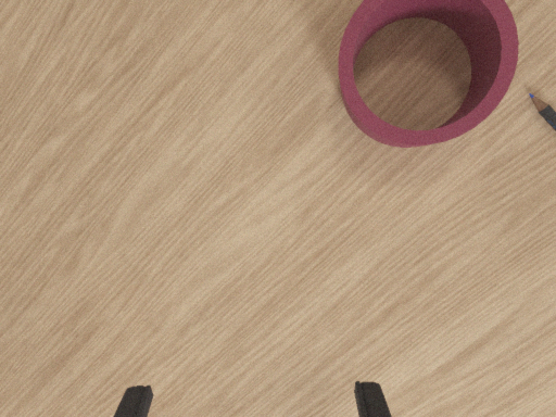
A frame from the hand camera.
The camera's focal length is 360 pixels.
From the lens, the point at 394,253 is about 260mm away.
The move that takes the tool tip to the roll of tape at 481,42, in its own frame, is 128mm right, 94mm up and 153mm forward.
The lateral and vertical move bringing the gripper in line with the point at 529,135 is 172mm right and 40mm up.
